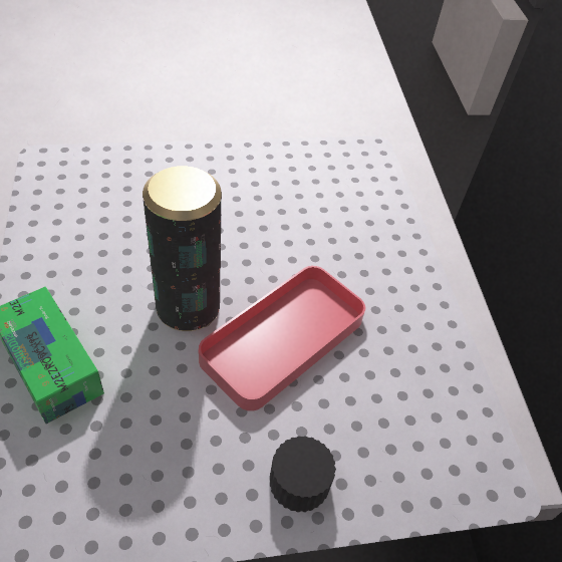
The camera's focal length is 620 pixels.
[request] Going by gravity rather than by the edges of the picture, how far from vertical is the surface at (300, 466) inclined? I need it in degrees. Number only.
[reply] 90
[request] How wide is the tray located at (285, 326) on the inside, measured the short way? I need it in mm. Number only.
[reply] 64
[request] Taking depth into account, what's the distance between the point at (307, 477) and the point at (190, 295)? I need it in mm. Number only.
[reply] 157
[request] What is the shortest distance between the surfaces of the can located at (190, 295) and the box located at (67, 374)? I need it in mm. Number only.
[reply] 67
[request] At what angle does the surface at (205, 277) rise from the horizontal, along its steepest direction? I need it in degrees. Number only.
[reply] 90
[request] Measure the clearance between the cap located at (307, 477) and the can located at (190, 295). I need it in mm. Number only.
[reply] 124
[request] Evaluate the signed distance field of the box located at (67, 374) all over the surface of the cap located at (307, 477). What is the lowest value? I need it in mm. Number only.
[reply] 137
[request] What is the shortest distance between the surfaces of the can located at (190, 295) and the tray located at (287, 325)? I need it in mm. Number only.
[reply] 15
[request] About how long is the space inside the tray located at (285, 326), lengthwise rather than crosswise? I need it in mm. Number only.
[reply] 133
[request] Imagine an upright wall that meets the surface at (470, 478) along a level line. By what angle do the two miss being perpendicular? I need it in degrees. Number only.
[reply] 0
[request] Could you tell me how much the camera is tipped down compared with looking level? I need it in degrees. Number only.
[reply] 50
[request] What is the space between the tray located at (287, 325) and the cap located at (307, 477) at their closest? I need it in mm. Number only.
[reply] 41
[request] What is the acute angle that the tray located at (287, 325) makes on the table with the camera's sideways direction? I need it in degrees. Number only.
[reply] 44
